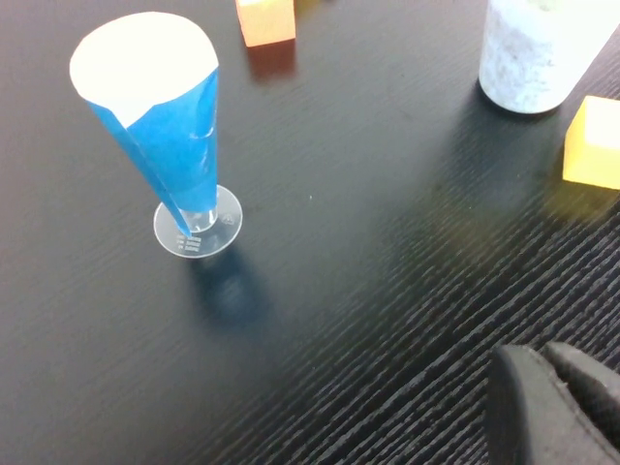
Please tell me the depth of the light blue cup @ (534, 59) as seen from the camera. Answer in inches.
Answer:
The light blue cup @ (534, 59) sits about 13.3 in away.
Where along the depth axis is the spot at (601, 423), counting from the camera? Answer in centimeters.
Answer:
Close to 8.3 cm.
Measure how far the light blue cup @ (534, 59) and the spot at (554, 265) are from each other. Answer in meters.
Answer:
About 0.118 m apart.
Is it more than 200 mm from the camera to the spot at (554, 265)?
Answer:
yep
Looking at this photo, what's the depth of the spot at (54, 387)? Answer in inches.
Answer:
Around 11.9 in.
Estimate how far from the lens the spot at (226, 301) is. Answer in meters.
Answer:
Estimated at 0.326 m.
